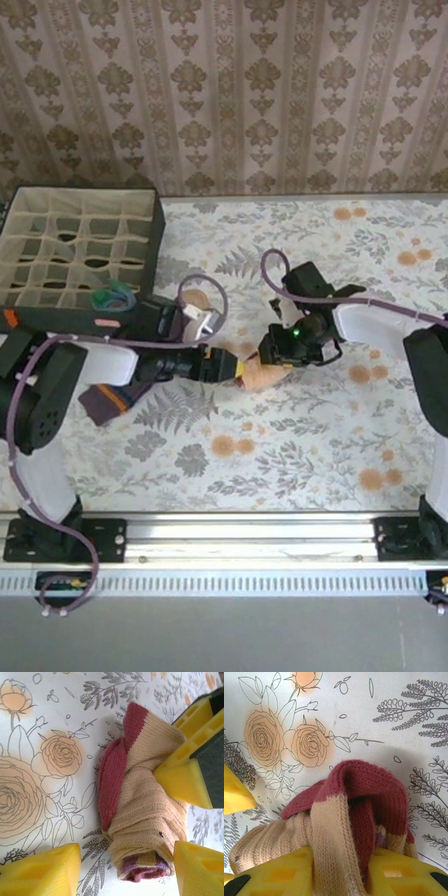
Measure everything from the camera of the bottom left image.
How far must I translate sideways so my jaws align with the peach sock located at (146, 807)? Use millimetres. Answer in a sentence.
The sideways correction needed to align the end effector with the peach sock located at (146, 807) is 12mm right.
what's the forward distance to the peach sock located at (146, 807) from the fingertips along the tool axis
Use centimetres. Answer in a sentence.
Depth-wise, along the approach, the peach sock located at (146, 807) lies in front of the fingers by 2cm.
